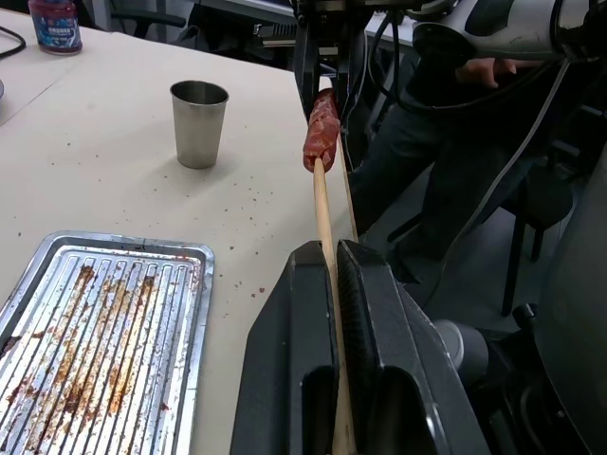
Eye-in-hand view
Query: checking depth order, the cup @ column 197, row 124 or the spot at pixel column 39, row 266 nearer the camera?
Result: The spot at pixel column 39, row 266
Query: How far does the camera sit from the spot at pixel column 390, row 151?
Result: 37.8 in
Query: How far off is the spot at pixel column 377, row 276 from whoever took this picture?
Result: 2.9 in
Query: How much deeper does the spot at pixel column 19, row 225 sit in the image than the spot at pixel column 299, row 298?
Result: 10.3 in
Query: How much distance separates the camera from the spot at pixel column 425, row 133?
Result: 35.4 in
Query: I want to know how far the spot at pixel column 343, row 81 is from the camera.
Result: 9.0 in
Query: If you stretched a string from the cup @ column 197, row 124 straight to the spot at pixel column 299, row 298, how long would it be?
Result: 15.1 in
